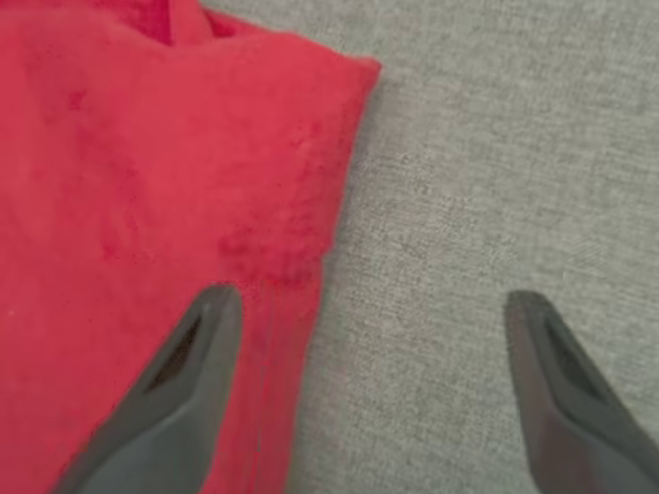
how about the surface at column 596, row 62, is it farther than 3in from the camera
Return a boolean. True
how about the surface at column 139, row 259, is it farther than 10in from the camera
Return a boolean. False
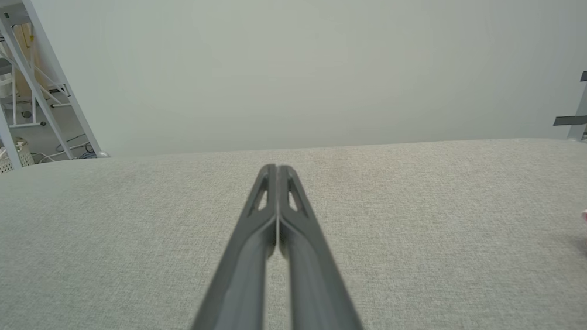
how about the surface at column 136, row 264, is it farther than 5in from the camera
Return a boolean. True
how about the surface at column 161, row 172, is it farther than 14in from the camera
Return a boolean. True
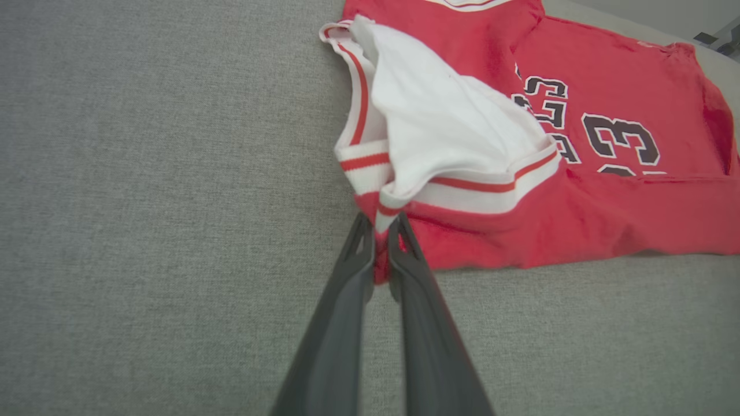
how about the white sleeve at column 439, row 122, is it farther than 10in from the camera
Return a boolean. False
how about the surface at column 178, row 247, is it farther than 4in from the camera
Return a boolean. True
